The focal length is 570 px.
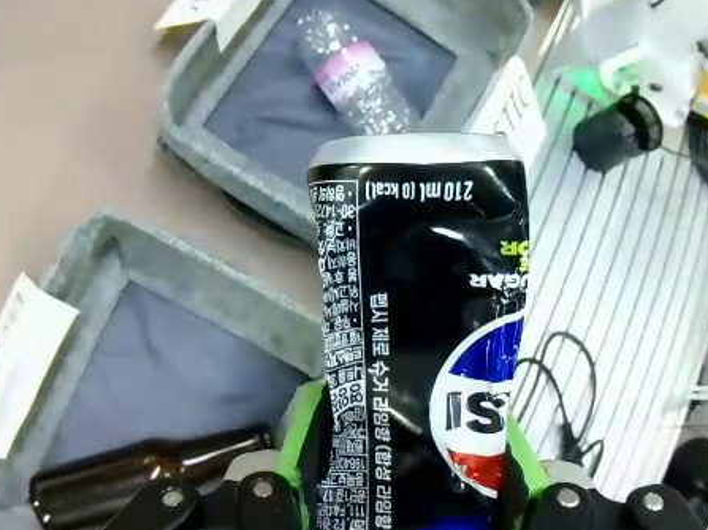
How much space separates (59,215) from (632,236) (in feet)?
2.329

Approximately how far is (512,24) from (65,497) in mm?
550

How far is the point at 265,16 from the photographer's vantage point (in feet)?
1.585

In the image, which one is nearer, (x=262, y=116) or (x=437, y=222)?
(x=437, y=222)

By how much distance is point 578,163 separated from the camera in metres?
0.741

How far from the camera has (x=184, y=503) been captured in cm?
10.0

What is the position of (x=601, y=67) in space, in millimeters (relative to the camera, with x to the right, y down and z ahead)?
(353, -286, 739)

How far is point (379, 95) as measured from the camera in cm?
46.6

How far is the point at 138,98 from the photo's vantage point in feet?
1.518

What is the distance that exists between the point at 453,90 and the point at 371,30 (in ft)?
0.320

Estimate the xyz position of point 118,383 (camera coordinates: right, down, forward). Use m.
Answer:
(-0.189, 0.094, 0.427)

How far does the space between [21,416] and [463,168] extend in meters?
0.382

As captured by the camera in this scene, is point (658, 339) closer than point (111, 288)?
No

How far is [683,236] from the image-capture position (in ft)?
2.539

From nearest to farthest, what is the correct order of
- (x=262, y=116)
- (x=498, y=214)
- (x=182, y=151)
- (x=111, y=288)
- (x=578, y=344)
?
1. (x=498, y=214)
2. (x=182, y=151)
3. (x=111, y=288)
4. (x=262, y=116)
5. (x=578, y=344)

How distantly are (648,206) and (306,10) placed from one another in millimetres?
561

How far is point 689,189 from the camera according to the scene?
0.792 metres

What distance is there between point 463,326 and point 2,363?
35.5cm

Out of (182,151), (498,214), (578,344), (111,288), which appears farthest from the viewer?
(578,344)

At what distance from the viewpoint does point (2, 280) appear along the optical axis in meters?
0.416

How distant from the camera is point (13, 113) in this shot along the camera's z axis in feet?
1.419

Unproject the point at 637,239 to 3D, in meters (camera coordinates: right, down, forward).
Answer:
(0.402, -0.038, 0.748)

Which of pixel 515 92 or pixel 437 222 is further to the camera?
pixel 515 92
